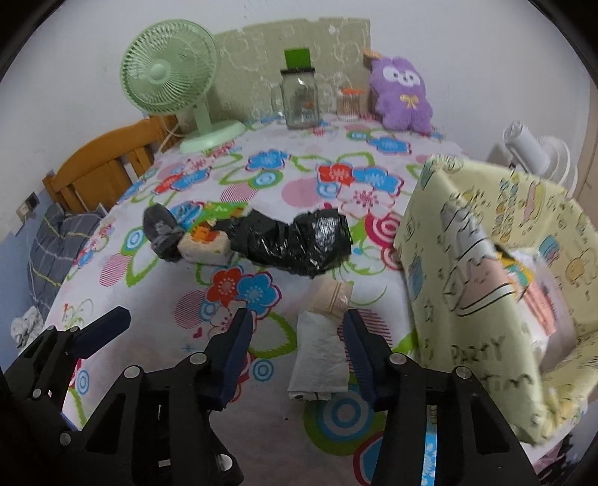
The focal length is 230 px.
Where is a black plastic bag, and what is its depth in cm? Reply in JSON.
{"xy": [312, 245], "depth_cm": 17.5}
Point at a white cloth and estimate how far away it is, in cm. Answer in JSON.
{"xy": [320, 370], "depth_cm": 12.4}
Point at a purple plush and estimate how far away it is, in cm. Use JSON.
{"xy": [403, 107], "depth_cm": 37.2}
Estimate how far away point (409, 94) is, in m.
0.360
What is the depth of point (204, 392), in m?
0.064
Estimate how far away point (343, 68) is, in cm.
42.9
